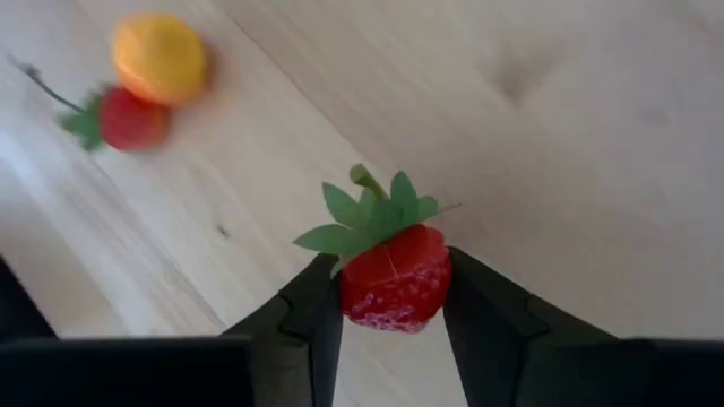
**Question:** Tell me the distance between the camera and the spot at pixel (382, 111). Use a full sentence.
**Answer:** The distance between the lens and the spot at pixel (382, 111) is 128 millimeters.

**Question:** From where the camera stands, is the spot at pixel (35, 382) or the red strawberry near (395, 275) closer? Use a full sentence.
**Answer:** In the depth comparison of the spot at pixel (35, 382) and the red strawberry near (395, 275), the closer one is the spot at pixel (35, 382).

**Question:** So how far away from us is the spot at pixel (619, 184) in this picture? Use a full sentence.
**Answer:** Judging by eye, the spot at pixel (619, 184) is 108 millimeters from the camera.

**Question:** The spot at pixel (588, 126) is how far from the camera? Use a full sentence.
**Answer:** In camera coordinates, the spot at pixel (588, 126) has a depth of 109 millimeters.

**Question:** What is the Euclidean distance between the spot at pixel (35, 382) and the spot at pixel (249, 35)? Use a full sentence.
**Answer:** Going straight from the spot at pixel (35, 382) to the spot at pixel (249, 35) covers 135 millimeters.

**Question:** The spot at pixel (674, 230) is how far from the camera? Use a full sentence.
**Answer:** Relative to the camera, the spot at pixel (674, 230) sits at a depth of 104 millimeters.

